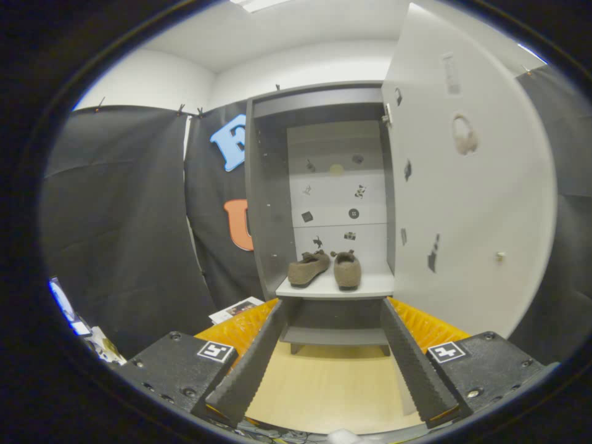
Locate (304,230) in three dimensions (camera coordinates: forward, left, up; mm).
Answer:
(744, -31, -38)

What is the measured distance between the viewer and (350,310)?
2.162 ft

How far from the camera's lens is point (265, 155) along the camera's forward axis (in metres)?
0.57

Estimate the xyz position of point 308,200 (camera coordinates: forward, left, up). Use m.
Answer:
(0.727, -0.043, 0.090)

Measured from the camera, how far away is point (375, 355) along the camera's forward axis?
50.5cm

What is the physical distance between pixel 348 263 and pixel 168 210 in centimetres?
92.9

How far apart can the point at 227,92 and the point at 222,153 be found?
20.79 inches

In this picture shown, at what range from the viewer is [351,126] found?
64.7 cm

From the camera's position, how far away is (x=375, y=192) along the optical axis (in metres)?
0.66

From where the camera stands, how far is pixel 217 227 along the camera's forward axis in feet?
3.26

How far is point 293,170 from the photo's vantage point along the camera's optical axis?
2.387ft

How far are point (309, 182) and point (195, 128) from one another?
0.88 metres

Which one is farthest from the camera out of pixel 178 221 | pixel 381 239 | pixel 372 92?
pixel 178 221

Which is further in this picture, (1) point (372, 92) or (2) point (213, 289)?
(2) point (213, 289)

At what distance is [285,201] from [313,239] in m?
0.19

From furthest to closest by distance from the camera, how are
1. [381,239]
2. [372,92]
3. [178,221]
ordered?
1. [178,221]
2. [381,239]
3. [372,92]

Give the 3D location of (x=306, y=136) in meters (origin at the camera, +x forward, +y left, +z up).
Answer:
(0.699, -0.029, 0.376)

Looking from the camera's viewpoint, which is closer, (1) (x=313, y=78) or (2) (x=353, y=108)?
(2) (x=353, y=108)

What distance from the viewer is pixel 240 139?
0.93 metres

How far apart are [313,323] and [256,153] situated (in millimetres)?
656

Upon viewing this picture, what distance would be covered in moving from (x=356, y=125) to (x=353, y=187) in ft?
0.92

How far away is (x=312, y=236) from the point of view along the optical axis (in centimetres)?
73.8

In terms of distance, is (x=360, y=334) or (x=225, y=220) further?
(x=225, y=220)
